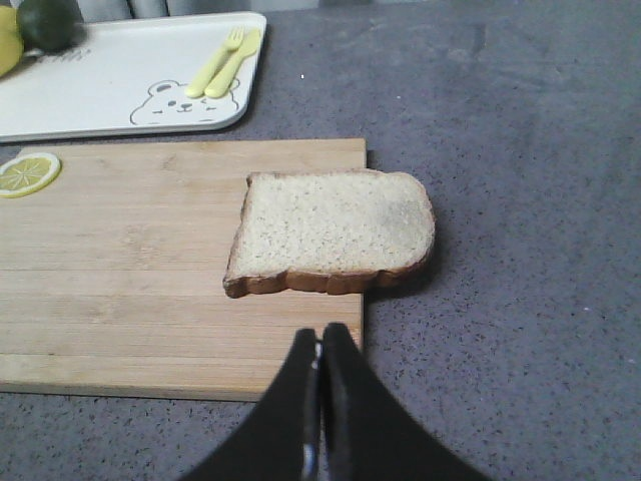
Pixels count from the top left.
How much distance separates the camera from pixel x=580, y=341? Report lengths in centimeters.
29.7 centimeters
Is it pixel x=211, y=58 or pixel x=114, y=22 that's closer to the camera?
pixel x=211, y=58
Check whether the distance from the camera to pixel x=136, y=303 is below 10 centimeters. Answer yes or no.
no
Which has the larger depth value, pixel x=507, y=374 or pixel x=100, y=196?
pixel x=100, y=196
camera to pixel x=153, y=307 distance pls
Report lengths in centimeters.
32.5 centimeters
